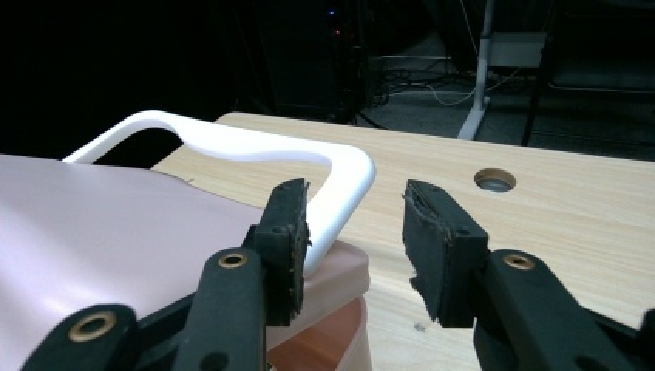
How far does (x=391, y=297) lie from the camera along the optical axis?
12.96 inches

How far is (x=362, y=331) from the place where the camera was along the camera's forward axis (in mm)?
181

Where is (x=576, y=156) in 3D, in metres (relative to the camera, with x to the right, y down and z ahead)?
(0.327, -0.037, 0.436)

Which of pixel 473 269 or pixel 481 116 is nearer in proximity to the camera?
pixel 473 269

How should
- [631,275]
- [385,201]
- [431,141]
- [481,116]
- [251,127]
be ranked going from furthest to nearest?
[481,116] → [251,127] → [431,141] → [385,201] → [631,275]

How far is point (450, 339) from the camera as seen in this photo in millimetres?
289

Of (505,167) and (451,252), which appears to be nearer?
(451,252)

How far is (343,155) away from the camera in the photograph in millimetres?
168

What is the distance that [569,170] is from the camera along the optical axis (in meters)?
0.419

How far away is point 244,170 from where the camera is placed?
1.786 feet

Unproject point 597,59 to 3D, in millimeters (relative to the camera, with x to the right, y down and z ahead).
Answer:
(821, -381, 1012)

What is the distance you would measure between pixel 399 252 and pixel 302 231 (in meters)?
0.304

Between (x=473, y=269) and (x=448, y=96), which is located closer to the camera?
(x=473, y=269)

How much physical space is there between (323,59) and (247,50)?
1.270ft

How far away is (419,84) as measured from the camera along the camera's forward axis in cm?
202.9

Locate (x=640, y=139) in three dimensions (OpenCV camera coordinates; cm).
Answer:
(124.9, -18.0, 133.0)

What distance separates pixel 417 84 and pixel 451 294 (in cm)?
212.2

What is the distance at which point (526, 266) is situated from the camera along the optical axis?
0.217 feet

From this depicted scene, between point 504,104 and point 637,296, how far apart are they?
64.04 inches

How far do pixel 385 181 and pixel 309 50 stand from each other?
50.99 inches

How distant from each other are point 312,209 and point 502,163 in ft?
1.325

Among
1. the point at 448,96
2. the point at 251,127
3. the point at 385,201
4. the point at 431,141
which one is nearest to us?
the point at 385,201

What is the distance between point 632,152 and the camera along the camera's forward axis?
50.63 inches
